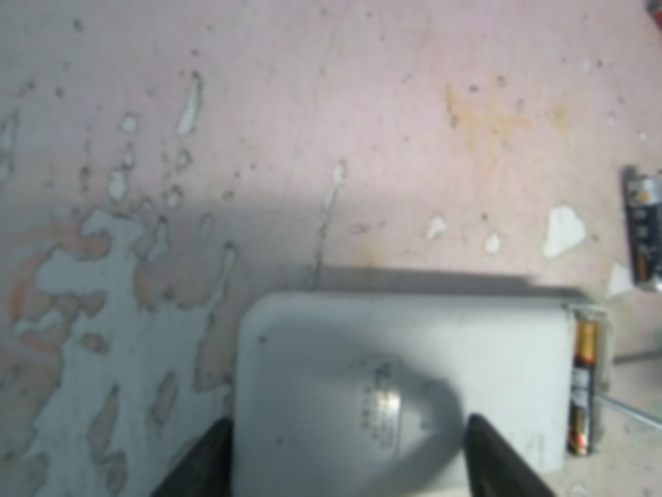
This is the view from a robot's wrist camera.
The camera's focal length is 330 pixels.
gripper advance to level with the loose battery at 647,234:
5.4 cm.
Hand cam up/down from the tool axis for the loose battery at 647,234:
Up.
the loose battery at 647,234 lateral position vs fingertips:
Right: 11.8 cm.
